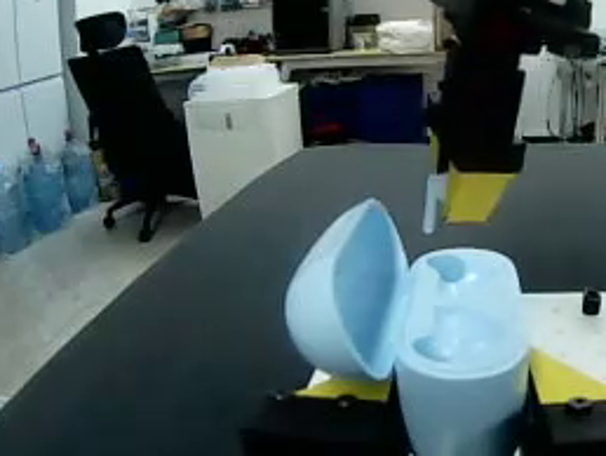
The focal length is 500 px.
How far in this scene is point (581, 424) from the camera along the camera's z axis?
0.071 metres

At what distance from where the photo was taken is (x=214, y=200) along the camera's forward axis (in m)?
2.408

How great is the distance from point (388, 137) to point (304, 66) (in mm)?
622

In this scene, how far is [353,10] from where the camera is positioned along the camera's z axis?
9.307 feet

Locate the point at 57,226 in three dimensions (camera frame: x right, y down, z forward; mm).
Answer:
(-1484, 41, 2696)

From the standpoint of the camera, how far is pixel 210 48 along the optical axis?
327.9 centimetres

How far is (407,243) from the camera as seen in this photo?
37.2 cm

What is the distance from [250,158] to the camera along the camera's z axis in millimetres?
2237

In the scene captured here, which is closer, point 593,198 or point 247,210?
point 593,198

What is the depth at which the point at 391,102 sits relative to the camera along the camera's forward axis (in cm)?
267.4

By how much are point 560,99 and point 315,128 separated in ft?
4.774

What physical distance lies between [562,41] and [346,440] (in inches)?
4.88

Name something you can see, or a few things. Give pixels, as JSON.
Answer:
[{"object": "light blue earbud case", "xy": [445, 365]}]

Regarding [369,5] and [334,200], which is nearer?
[334,200]

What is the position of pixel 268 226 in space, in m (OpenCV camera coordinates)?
(-0.030, -0.001, 0.440)

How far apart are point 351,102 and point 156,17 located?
1785mm

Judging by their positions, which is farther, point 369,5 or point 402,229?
point 369,5

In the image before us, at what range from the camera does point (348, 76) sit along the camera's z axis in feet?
8.867
